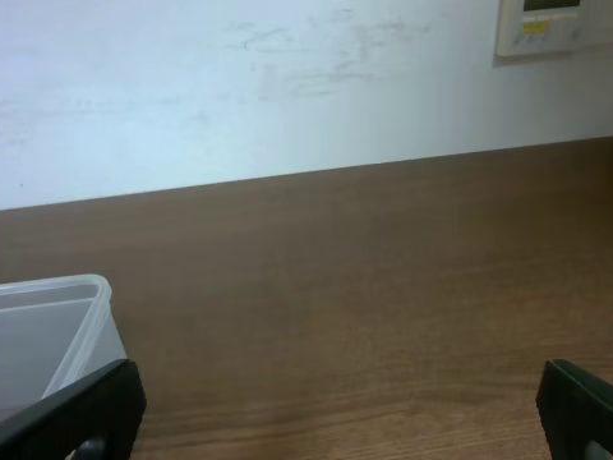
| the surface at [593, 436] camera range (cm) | 7 |
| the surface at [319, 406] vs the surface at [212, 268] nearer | surface at [319, 406] |
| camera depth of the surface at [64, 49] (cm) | 53 |
